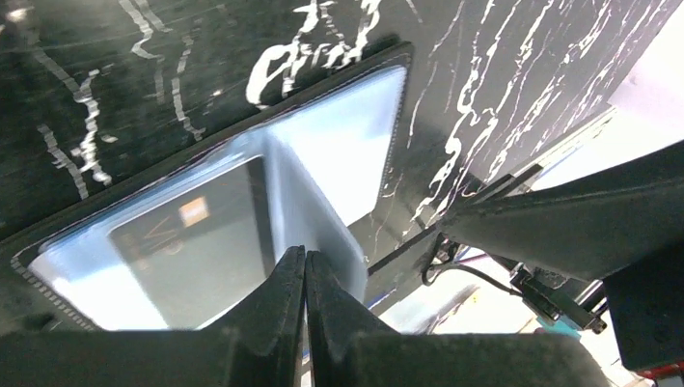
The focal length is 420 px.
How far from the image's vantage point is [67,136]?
0.322ft

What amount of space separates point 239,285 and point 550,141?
427 mm

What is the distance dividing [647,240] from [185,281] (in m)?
0.17

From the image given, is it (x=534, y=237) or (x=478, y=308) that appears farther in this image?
(x=478, y=308)

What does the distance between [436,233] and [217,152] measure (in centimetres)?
31.0

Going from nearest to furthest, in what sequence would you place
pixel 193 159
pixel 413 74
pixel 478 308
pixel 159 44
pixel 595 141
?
pixel 159 44 < pixel 193 159 < pixel 413 74 < pixel 595 141 < pixel 478 308

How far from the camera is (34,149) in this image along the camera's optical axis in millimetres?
94

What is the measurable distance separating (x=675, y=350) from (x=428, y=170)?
0.541 ft

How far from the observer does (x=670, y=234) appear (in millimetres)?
151

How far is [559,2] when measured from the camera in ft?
0.83

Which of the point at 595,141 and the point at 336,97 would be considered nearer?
the point at 336,97

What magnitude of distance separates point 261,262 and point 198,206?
0.185 feet

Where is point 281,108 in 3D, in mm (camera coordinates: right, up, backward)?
(-21, 29, -144)

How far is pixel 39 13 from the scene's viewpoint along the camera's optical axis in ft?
0.26

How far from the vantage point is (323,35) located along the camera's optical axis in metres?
0.14

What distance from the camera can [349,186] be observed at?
20.8cm

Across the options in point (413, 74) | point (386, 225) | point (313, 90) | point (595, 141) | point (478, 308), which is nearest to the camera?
point (313, 90)

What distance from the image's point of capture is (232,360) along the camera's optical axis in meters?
0.03

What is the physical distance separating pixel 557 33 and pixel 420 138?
0.13 metres

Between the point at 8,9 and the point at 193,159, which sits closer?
the point at 8,9

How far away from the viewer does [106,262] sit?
0.413ft

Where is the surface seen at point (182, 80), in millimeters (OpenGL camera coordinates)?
(-44, 31, -112)

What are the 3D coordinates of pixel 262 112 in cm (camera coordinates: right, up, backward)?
(-2.7, 2.7, -14.1)
